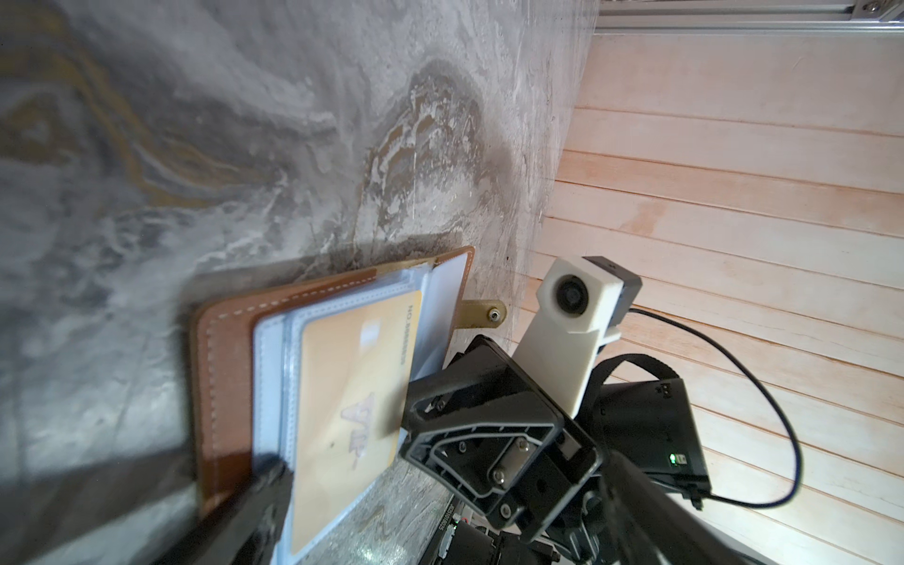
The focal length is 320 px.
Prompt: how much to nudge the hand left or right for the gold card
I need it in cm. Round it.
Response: 3 to the left

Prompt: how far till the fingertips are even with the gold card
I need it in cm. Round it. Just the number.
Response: 3

